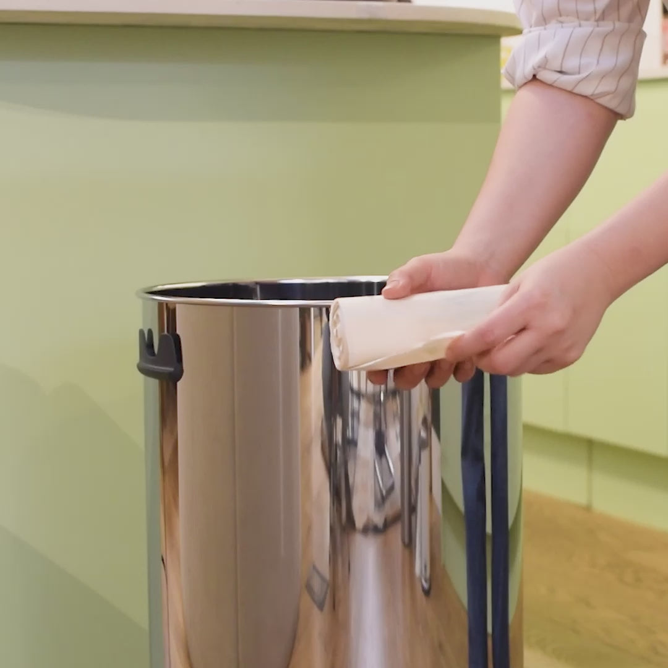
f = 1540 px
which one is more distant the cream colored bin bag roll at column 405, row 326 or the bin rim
the bin rim
